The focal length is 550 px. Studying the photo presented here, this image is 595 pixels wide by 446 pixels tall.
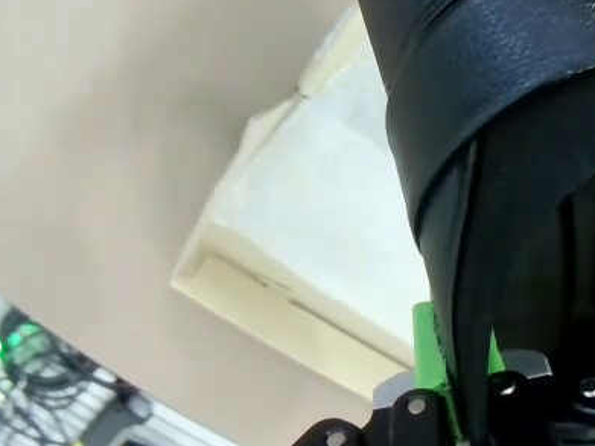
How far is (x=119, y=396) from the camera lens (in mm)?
700

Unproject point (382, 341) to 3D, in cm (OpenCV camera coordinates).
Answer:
(7.5, 10.7, 48.6)

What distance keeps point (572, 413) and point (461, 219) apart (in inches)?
1.81

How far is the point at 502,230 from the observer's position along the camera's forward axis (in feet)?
0.279

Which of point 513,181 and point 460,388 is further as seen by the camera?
point 460,388

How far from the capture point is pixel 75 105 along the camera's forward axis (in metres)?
0.437

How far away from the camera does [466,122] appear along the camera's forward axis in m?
0.085

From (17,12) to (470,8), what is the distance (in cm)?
44.5

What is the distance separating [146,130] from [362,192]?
0.183 meters

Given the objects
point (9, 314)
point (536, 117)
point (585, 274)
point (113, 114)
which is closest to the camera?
point (536, 117)

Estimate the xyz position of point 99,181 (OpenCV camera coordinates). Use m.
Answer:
(-0.173, -0.034, 0.461)

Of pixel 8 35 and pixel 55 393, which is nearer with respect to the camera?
pixel 8 35

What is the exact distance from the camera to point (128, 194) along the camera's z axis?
1.516 ft

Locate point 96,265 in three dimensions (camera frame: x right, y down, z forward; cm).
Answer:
(-18.8, 4.1, 49.5)

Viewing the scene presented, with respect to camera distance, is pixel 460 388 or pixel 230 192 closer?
pixel 460 388

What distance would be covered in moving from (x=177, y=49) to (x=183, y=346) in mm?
274

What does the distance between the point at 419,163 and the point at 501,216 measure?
1.9cm

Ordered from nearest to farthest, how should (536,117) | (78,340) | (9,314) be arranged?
(536,117)
(78,340)
(9,314)

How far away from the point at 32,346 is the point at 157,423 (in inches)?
8.22

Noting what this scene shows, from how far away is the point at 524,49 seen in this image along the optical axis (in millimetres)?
80

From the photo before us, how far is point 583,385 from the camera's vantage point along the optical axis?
97mm

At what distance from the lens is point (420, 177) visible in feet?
0.316

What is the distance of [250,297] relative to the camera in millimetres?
474
